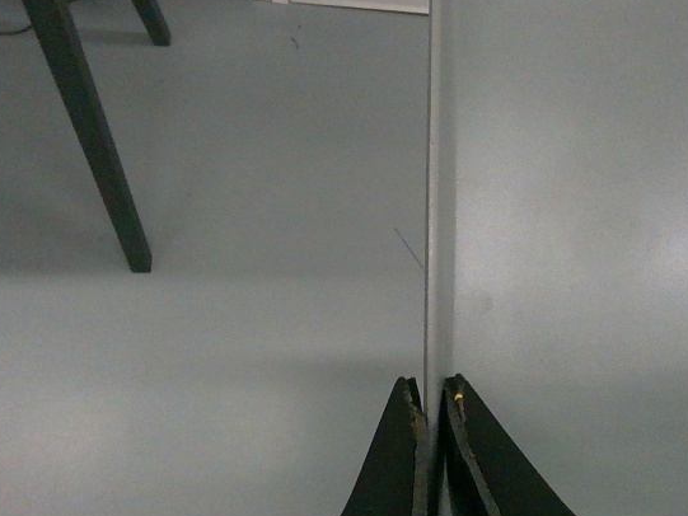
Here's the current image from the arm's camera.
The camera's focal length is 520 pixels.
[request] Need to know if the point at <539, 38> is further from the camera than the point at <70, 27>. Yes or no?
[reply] No.
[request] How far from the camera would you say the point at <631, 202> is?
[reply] 0.113 m.
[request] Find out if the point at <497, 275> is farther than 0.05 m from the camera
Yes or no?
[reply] Yes.
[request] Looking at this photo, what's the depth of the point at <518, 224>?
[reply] 0.111 m.
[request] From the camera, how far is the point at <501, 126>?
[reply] 0.120 m.
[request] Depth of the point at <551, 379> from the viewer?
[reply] 0.108 m.
